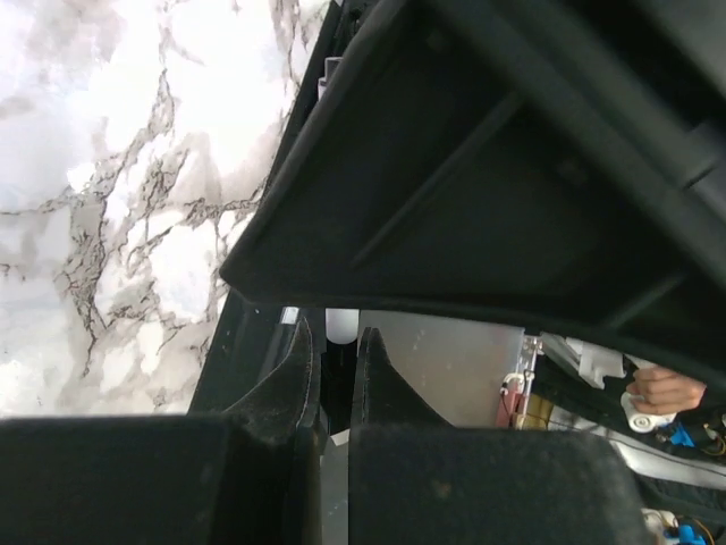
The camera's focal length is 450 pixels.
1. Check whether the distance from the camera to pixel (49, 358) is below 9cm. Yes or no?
no
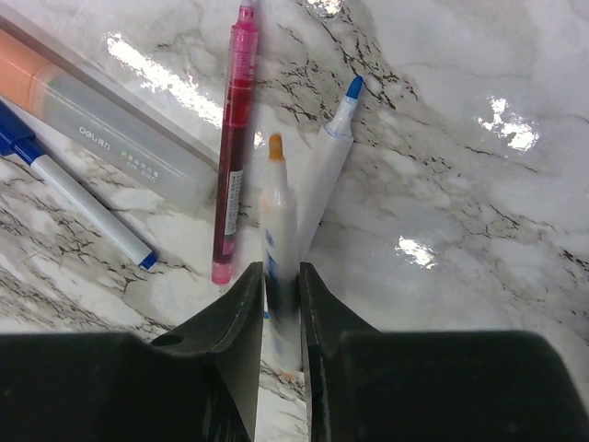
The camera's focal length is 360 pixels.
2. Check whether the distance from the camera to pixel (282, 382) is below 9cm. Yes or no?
no
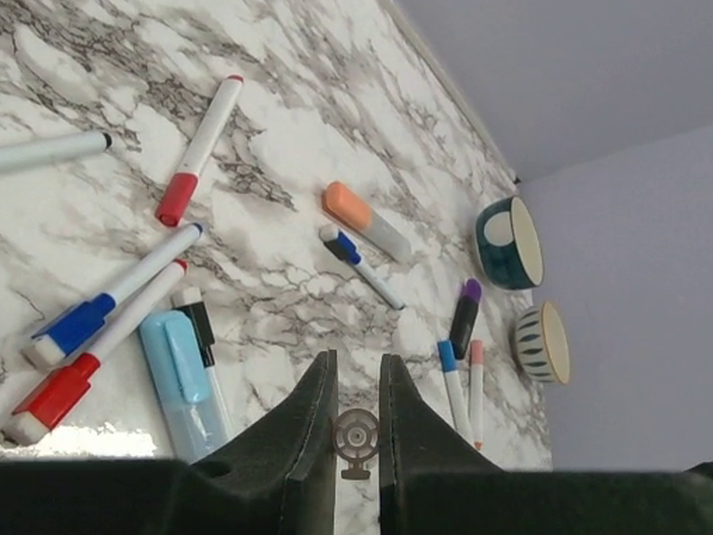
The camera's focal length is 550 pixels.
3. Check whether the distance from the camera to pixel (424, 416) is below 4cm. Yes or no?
no
